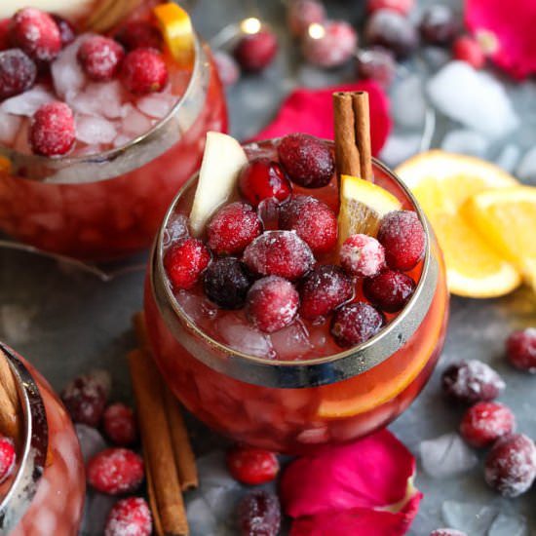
> Measured side to side, is the ice cube at (473, 99) larger than 1 cm?
A: No
B: Yes
B
> How wide is the pink sangria drink at (294, 300) where the fingers would close on it?
A: 9.5 cm
B: 4.8 cm
C: 13.3 cm
D: 6.8 cm
A
> How long is the frozen cranberry at (279, 255) physically?
A: 3.6 cm
B: 1.9 cm
B
> What's the camera depth reading for the frozen cranberry at (279, 255)?
A: 33.4 cm
B: 73.3 cm
A
> Which has more distance from the camera: the red rose petal at (322, 113) or the apple slice at (215, 177)?
A: the red rose petal
B: the apple slice
A
> Please compare the pink sangria drink at (294, 300) and the ice cube at (473, 99) and say which is nearer to the camera.
A: the pink sangria drink
B: the ice cube
A
